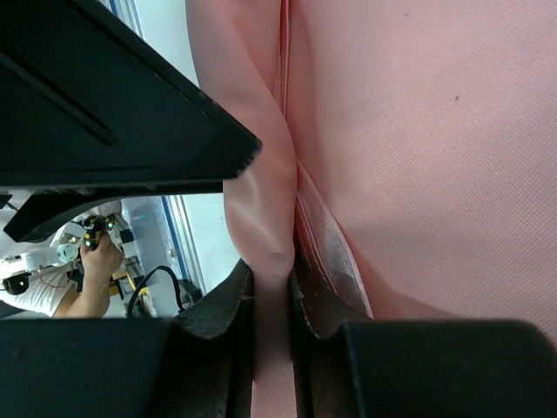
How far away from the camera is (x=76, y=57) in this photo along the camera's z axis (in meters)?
0.081

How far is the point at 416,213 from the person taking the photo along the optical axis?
0.089 metres

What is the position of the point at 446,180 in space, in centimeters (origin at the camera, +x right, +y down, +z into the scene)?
(4.0, -0.7, 7.9)

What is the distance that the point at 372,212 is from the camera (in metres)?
0.102

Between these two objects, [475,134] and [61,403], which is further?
[475,134]

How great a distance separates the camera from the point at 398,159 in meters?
0.089

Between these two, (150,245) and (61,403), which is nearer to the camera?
(61,403)

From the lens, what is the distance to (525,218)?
0.066 metres

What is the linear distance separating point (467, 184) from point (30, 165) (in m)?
0.102

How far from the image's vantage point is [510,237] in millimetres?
70

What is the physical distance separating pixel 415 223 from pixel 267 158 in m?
0.051

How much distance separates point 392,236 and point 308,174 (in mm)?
39

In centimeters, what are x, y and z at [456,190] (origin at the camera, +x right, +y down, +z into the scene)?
(4.1, -0.4, 7.7)

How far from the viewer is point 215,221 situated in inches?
9.53

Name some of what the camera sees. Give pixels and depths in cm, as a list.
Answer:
- napkin (418, 131): 8.2 cm

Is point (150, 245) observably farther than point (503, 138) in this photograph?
Yes

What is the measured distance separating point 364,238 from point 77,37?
9.5 centimetres

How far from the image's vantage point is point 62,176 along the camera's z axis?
8.2 centimetres
